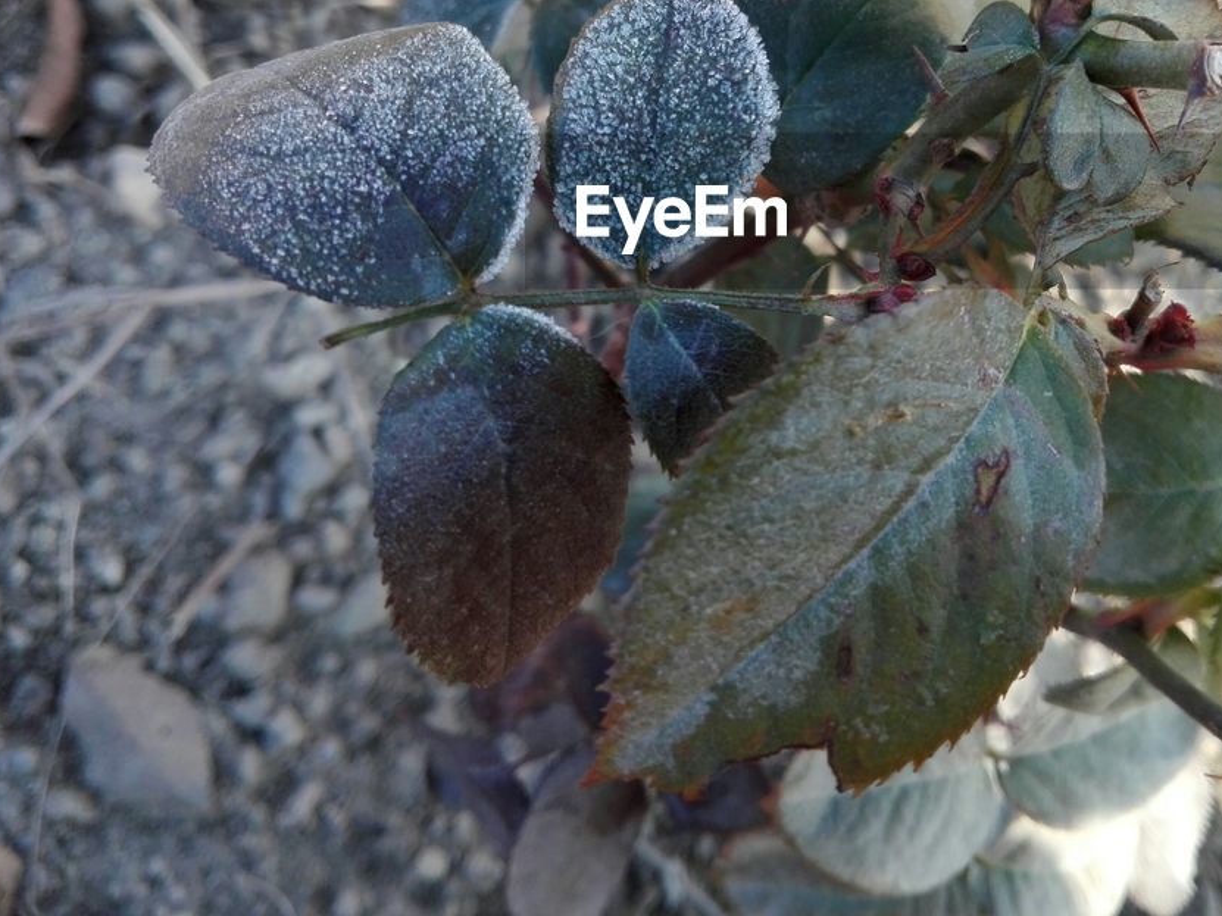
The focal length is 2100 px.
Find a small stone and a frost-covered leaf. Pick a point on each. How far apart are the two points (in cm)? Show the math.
Small stone: pixel (137, 734), depth ≈ 26.7 cm
Frost-covered leaf: pixel (866, 546), depth ≈ 15.9 cm
Difference in the image plane ≈ 9.9 cm
Depth difference = 26.7 − 15.9 = 10.8 cm
Straight-line distance = √(difference in the image plane² + depth difference²) = √(9.9² + 10.8²) = 14.7 cm
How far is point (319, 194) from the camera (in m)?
0.165
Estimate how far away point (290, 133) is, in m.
0.164
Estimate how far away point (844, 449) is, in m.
0.159
